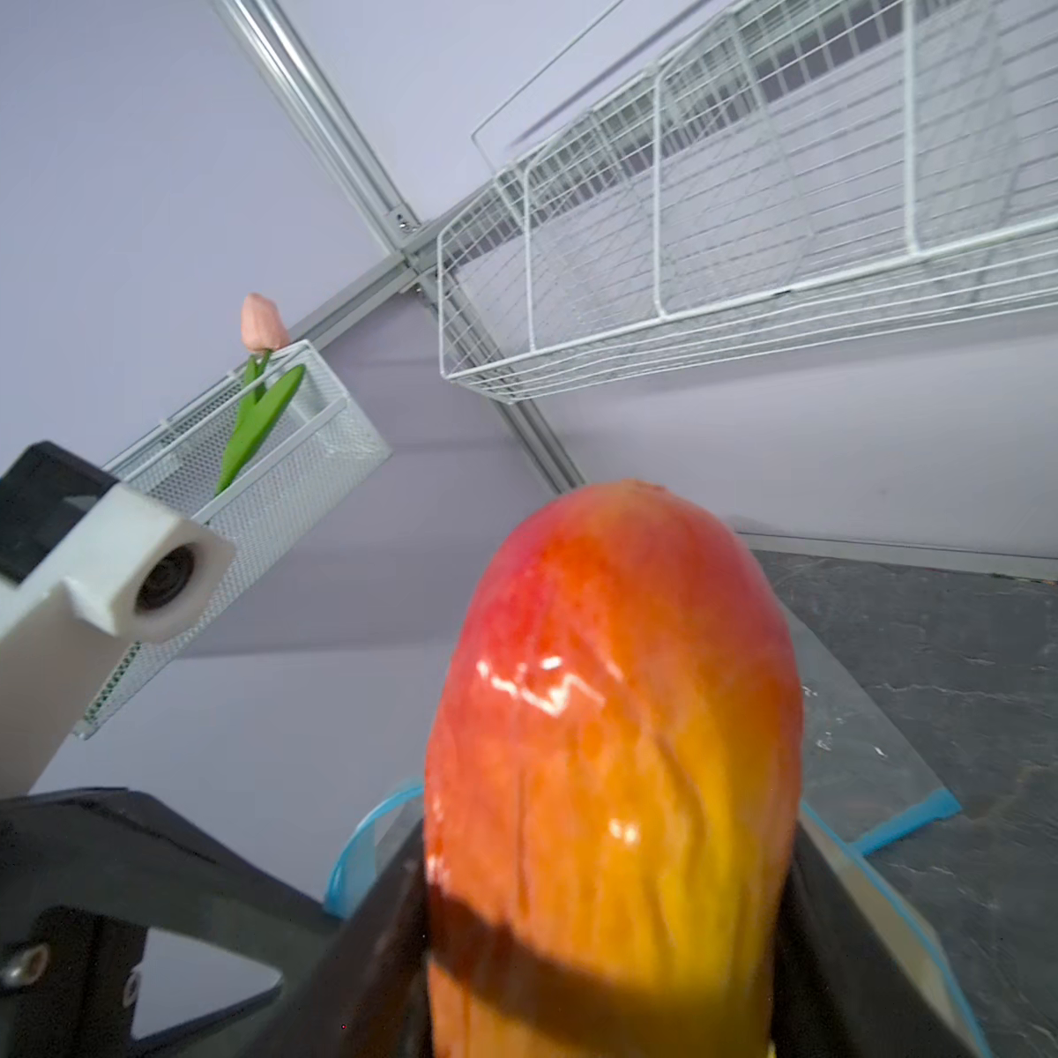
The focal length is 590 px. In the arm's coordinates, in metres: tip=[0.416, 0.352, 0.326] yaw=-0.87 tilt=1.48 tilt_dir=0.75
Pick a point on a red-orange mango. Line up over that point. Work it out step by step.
Red-orange mango: pixel (618, 715)
Where the gripper would land: (599, 854)
Offset right in the picture ≈ 0.023 m
Offset up in the picture ≈ -0.008 m (measured in the arm's xy plane; from this camera angle, the point appears above the landing spot)
Picture right, in the arm's axes = (cos(yaw), sin(yaw)) = (cos(-0.87), sin(-0.87)) = (0.645, -0.764)
Picture up, in the arm's axes = (-sin(yaw), cos(yaw)) = (0.764, 0.645)
Move = offset right × picture right + offset up × picture up = 0.023 × (0.645, -0.764) + (-0.008) × (0.764, 0.645) = (0.009, -0.023) m
Target = tip + move = (0.416, 0.352) + (0.009, -0.023) = (0.425, 0.329) m
Length of the move = √(0.009² + (-0.023)²) = 0.025 m
Lined up already (within 0.02 m)? 0.025 ≥ 0.02, so no
